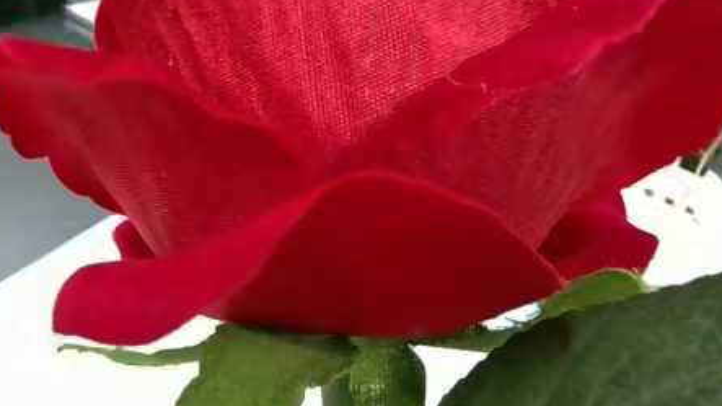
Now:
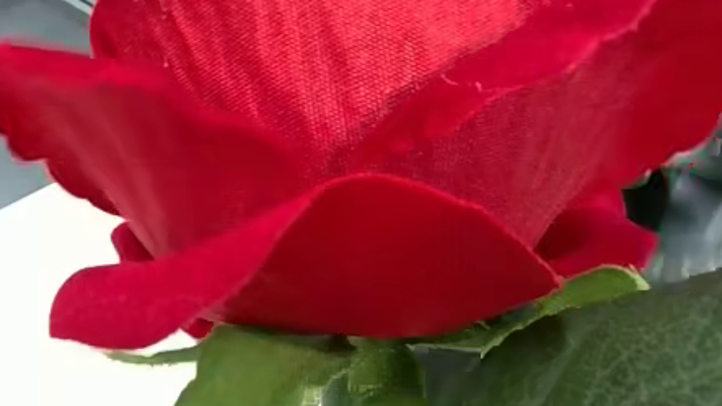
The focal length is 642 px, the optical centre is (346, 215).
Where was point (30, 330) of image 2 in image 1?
[95, 361]
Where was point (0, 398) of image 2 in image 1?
out of view
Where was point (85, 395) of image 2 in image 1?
out of view
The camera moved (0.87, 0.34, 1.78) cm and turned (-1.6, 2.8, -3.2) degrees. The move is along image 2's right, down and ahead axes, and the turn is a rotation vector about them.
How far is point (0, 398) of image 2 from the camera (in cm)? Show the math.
Same point in image 1: out of view, so can't triangulate
Depth by eye ≈ 41.2 cm
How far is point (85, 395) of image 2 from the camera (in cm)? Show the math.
Same point in image 1: out of view, so can't triangulate
Depth by eye ≈ 43.3 cm
